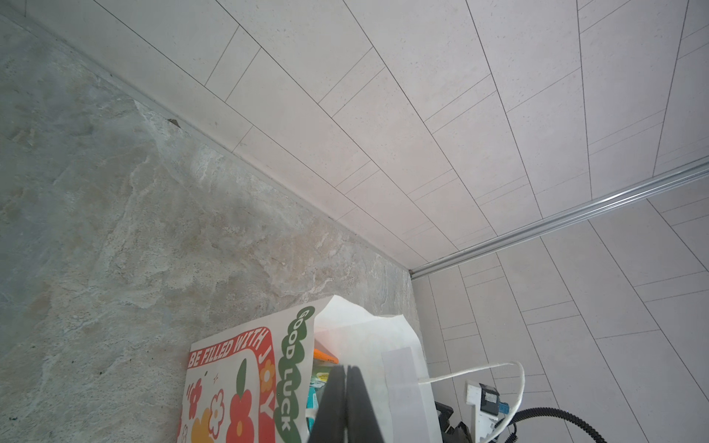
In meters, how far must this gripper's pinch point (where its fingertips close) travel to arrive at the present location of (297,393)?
0.072

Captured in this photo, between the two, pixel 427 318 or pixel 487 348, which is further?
pixel 427 318

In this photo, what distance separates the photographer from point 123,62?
0.401 m

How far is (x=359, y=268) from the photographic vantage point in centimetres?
72.2

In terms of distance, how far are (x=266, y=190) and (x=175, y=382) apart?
36.4cm

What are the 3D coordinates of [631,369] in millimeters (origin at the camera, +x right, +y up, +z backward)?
(685, -292, -582)

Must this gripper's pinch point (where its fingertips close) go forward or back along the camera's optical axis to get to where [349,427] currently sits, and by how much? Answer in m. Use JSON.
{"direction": "back", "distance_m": 0.028}

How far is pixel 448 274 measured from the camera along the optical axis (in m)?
0.949

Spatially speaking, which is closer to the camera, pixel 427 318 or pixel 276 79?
pixel 276 79

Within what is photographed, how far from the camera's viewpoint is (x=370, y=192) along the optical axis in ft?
2.197

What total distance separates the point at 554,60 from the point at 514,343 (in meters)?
0.682

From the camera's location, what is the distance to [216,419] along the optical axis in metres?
0.210

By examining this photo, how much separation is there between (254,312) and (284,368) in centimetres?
28.2

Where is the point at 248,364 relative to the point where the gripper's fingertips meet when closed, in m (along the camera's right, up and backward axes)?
(-0.077, -0.049, -0.112)

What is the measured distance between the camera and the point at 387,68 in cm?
42.7

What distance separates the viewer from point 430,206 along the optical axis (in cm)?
72.4

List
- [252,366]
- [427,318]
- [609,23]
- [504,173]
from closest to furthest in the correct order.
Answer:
[252,366]
[609,23]
[504,173]
[427,318]

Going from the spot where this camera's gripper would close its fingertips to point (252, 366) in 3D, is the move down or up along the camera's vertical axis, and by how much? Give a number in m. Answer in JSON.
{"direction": "down", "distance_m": 0.047}

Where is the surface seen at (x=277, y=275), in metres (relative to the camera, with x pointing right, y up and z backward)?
(-0.129, -0.074, -0.488)

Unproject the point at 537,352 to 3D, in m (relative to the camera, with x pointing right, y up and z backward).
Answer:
(0.557, -0.308, -0.701)

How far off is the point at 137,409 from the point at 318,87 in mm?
502

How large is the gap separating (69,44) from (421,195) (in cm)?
72.3

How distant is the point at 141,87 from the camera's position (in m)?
0.430

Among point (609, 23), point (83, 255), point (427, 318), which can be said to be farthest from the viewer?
point (427, 318)

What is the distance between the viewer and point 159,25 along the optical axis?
36.6cm

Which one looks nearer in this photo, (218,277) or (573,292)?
(218,277)

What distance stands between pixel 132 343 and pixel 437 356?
868 millimetres
